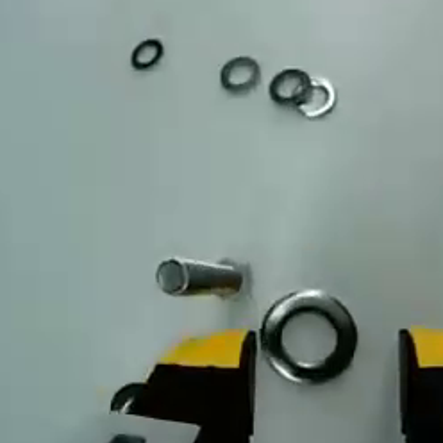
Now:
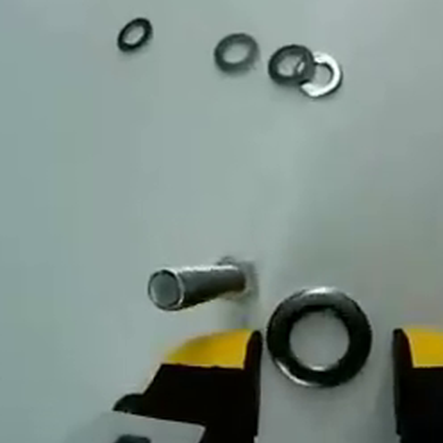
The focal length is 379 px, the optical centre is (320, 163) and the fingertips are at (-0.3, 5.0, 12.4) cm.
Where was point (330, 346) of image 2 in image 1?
[319, 347]
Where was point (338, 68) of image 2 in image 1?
[333, 91]
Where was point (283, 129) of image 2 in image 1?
[282, 147]
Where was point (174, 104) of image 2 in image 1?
[181, 120]
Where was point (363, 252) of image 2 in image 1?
[353, 260]
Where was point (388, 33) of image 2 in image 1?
[383, 58]
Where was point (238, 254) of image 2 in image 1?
[237, 256]
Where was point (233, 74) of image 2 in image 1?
[236, 94]
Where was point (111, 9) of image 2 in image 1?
[124, 27]
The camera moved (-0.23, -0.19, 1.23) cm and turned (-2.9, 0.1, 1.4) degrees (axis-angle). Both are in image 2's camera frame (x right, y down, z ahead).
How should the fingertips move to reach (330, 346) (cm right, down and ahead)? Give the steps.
Match in image 1: (319, 347)
Lens distortion: large, but it has little effect on this depth
Corrected for the turn = (319, 347) rotated by (2.9, -0.1, -1.4) degrees = (323, 324)
Disparity in y = 324 - 346 = -22 px
Pixels from centre = 324 - 163 = 161 px
Depth = (focal length * move down - pixels from centre * move ahead) / disparity = (379 * (-0.19) - 161 * 1.23) / (-22) = (-72.01 - 198.03) / (-22) = -270.04 / (-22) = 12.3 cm
Right of the camera ~ 0.3 cm
Down from the camera ~ 6.5 cm
Offset = (right, down, depth) - fingertips = (0.3, 6.5, 12.3) - (-0.3, 5.0, 12.4) = (0.6, 1.5, -0.1) cm
Is that point where the fingertips would close? maybe
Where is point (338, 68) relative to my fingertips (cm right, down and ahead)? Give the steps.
Match in image 1: (333, 91)
Lens distortion: small
Corrected for the turn = (333, 91) rotated by (2.9, -0.1, -1.4) degrees = (330, 71)
Disparity in x = 330 - 338 = -8 px, too small to triangulate
Depth by eye ~ 15.2 cm
Right of the camera = (x - centre x) * depth / focal length = (338 - 320) * 15.2 / 379 = 0.7 cm
Down from the camera = (y - centre y) * depth / focal length = (68 - 163) * 15.2 / 379 = -3.8 cm
Offset = (right, down, depth) - fingertips = (0.7, -3.8, 15.2) - (-0.3, 5.0, 12.4) = (1.0, -8.8, 2.8) cm
Is that point where the fingertips would close? no
